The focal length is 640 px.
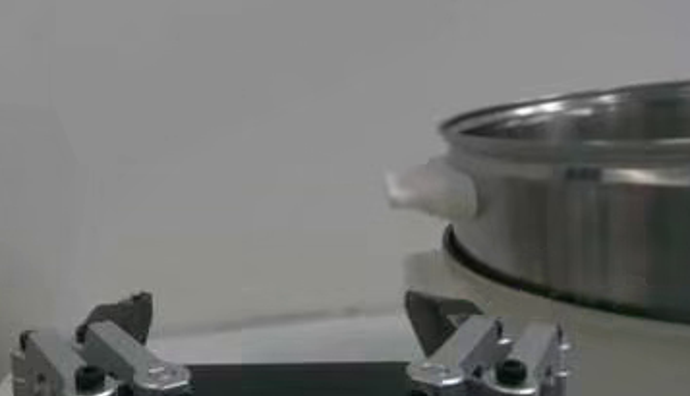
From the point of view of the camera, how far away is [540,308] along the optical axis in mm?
316

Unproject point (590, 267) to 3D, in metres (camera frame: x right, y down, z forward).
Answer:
(0.104, 0.029, 0.295)

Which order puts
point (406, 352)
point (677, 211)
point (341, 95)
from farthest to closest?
point (341, 95), point (406, 352), point (677, 211)

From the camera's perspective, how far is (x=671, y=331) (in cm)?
27.5

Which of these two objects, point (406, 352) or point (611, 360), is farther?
point (406, 352)

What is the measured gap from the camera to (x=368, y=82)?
2.156ft

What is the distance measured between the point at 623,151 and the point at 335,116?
1.354 ft

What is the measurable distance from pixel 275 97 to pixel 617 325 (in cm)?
43.6

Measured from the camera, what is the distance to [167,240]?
26.44 inches

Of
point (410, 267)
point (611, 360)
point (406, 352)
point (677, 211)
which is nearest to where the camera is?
point (677, 211)

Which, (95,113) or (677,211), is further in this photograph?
(95,113)

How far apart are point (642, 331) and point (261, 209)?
0.45m

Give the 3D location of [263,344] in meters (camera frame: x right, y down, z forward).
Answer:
(-0.084, 0.146, 0.642)

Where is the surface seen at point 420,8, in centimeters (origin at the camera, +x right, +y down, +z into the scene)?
(7.4, -19.1, 64.6)

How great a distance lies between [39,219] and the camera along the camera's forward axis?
65.2 cm

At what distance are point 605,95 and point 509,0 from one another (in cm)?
19.7

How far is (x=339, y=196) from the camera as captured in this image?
0.68 metres

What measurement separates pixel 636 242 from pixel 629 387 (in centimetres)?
6.6

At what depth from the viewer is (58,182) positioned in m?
0.65

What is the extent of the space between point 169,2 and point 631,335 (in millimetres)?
512

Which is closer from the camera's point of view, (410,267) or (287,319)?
(410,267)

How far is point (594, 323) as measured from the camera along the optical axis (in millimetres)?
296

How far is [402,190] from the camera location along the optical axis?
362 millimetres
